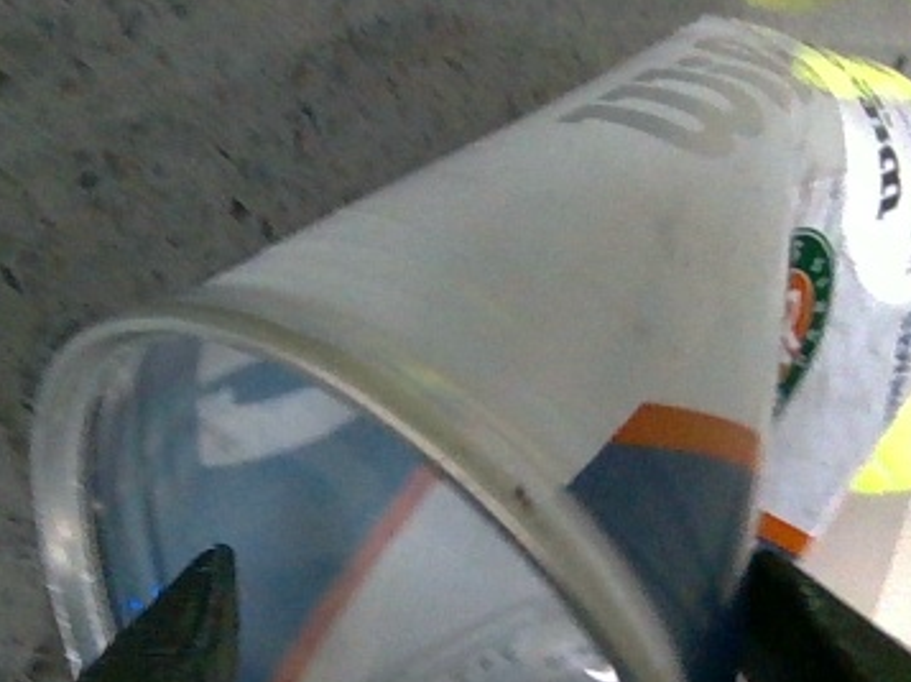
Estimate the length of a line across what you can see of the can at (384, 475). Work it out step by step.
True span ≈ 6.8 cm
Endpoints: (40, 409), (749, 545)
Span in pixels = sqrt((749 - 40)^2 + (545 - 409)^2) = 722 px
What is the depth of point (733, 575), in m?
0.086
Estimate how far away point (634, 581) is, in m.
0.071
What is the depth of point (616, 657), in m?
0.068
